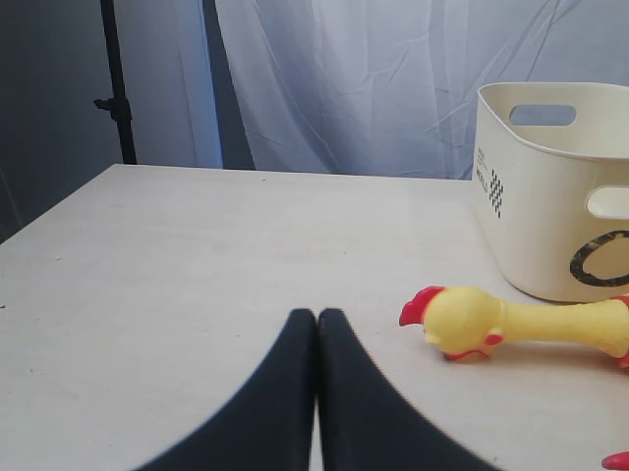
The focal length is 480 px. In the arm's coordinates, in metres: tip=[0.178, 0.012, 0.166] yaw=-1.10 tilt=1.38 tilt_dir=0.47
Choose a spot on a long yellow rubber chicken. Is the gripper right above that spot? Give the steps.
Long yellow rubber chicken: at (466, 321)
Spot straight below the gripper: below the picture
Error right in the picture: about 0.109 m
Error up in the picture: about 0.173 m
Picture right, in the arm's axes = (cos(yaw), sin(yaw)) = (cos(-1.10), sin(-1.10)) = (0.454, -0.891)
Picture up, in the arm's axes = (-sin(yaw), cos(yaw)) = (0.891, 0.454)
Move = error right * picture right + error up * picture up = 0.109 * (0.454, -0.891) + 0.173 * (0.891, 0.454) = (0.204, -0.019) m
Target = tip + move = (0.178, 0.012) + (0.204, -0.019) = (0.382, -0.007) m
Distance to move = sqrt(0.204^2 + (-0.019)^2) = 0.205 m
Lined up (within 0.02 m)? 0.205 >= 0.02, so no
